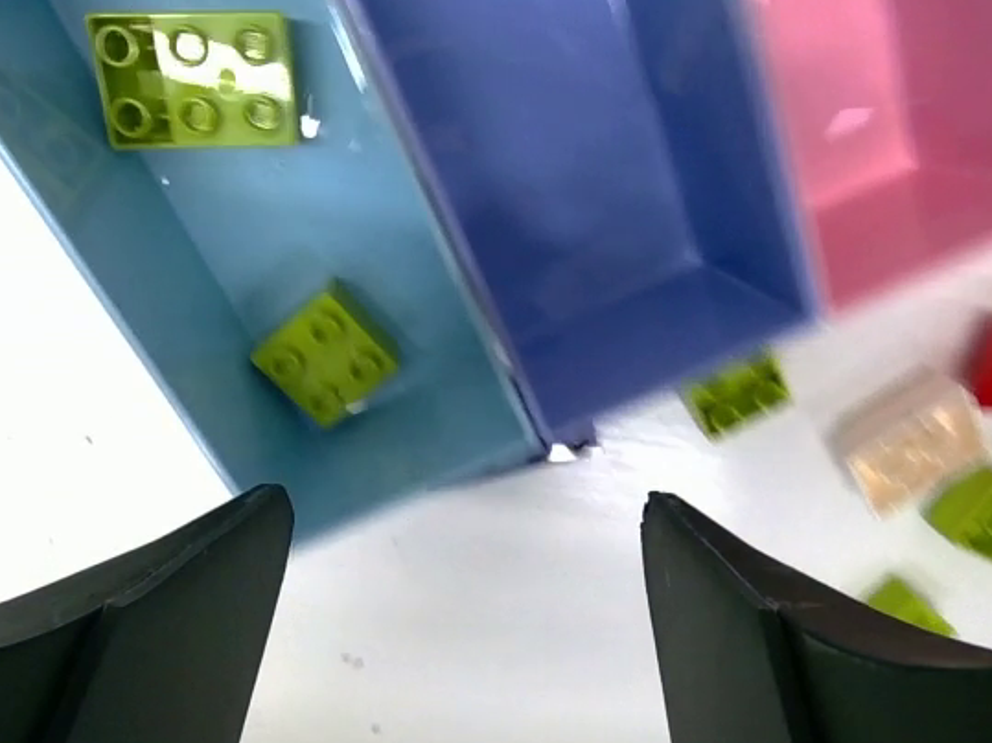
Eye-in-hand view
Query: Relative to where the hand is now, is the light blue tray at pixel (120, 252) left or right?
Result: left
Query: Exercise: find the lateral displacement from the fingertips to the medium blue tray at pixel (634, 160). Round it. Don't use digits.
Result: right five centimetres
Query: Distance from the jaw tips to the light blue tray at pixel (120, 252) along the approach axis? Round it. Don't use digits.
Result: five centimetres
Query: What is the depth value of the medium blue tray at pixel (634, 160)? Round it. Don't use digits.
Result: twenty-two centimetres
